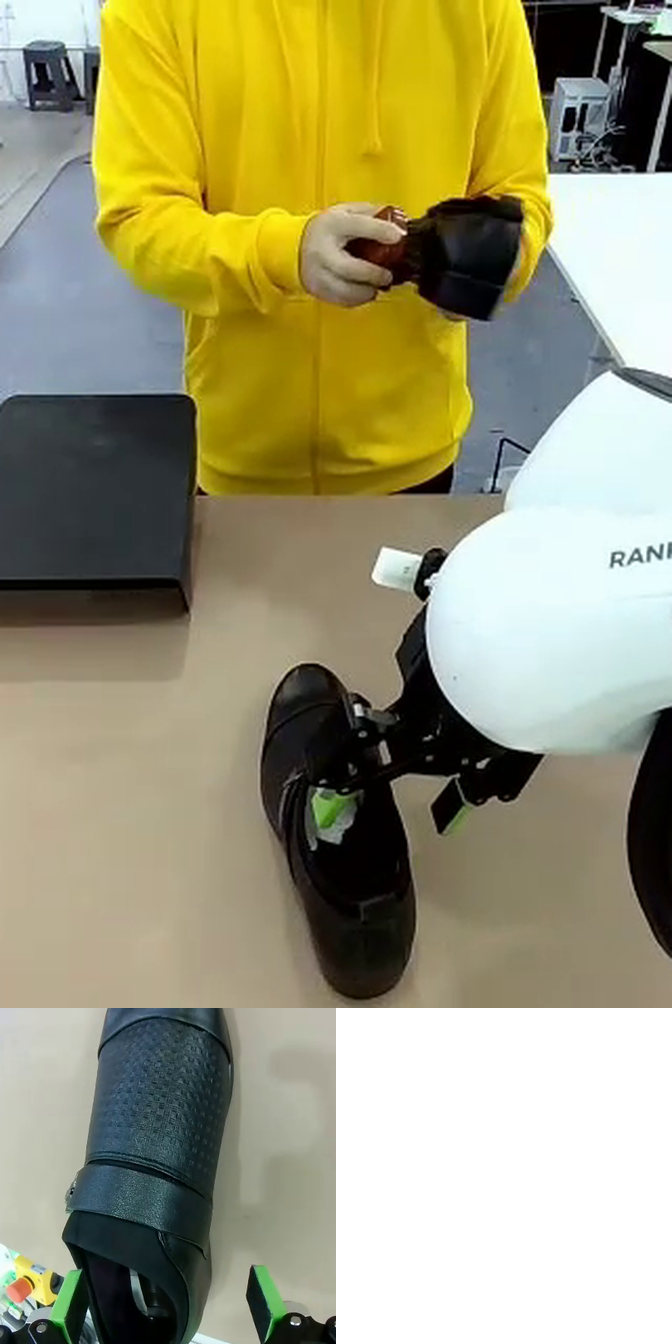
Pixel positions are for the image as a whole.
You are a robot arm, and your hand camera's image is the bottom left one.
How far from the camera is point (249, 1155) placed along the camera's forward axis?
0.621 ft

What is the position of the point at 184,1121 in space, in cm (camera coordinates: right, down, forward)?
(0.8, -2.5, 13.8)

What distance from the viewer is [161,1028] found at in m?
0.14

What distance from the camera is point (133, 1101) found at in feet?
0.45

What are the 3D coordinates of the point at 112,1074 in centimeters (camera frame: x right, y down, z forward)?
(-2.8, -5.2, 14.7)

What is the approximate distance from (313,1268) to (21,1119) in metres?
0.27

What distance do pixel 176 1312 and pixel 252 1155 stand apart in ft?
0.35

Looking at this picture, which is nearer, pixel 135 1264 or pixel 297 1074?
pixel 135 1264

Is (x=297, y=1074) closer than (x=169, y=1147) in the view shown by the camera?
No

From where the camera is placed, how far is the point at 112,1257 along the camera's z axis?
0.12 meters

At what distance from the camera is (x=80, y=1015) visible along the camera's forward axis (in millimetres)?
200

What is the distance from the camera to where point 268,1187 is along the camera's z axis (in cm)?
19.1

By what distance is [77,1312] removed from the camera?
112mm

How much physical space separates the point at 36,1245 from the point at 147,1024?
0.25m

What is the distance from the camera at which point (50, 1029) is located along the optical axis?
0.698 ft

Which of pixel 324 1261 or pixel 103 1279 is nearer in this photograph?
pixel 103 1279

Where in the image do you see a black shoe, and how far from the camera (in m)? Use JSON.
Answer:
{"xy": [148, 1150], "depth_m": 0.133}

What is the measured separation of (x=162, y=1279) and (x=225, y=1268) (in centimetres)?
11.2
